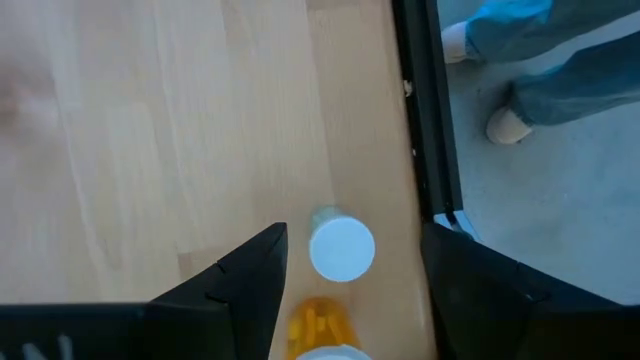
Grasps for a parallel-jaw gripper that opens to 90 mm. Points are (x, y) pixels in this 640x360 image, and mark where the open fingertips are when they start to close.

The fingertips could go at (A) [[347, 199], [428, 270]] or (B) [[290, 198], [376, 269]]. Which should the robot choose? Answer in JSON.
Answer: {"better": "B", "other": "finger_hits_object"}

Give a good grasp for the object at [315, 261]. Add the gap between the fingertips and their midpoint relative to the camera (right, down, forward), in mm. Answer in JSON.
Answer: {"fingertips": [[290, 262], [373, 206]], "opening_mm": 49, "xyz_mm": [5, 25, 159]}

